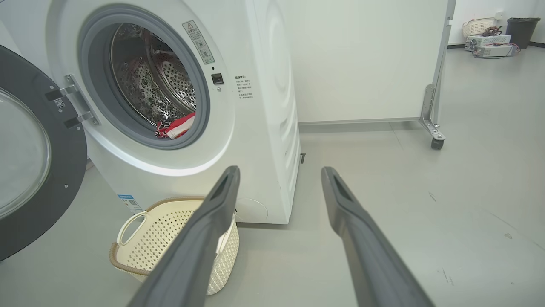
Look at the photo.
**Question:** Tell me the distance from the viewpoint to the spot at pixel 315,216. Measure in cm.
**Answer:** approx. 63.3 centimetres

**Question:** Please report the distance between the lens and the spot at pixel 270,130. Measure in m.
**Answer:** approx. 0.434 metres

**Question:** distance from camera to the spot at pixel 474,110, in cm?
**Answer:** approx. 101.6 centimetres

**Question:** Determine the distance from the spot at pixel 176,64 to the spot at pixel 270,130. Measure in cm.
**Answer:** approx. 44.4 centimetres

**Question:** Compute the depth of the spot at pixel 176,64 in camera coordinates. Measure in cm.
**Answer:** approx. 66.2 centimetres

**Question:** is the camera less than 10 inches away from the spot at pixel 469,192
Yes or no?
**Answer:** no

